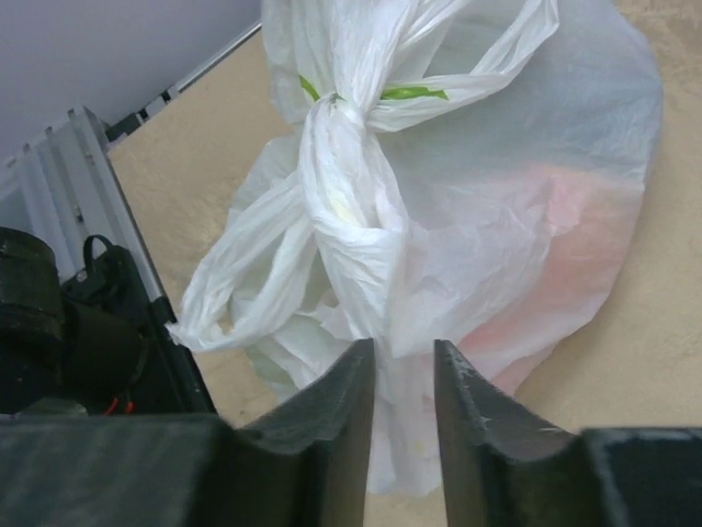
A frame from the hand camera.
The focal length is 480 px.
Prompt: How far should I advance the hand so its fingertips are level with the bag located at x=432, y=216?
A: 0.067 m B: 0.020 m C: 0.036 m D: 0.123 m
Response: A

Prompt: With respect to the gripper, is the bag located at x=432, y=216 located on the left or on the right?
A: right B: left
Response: A

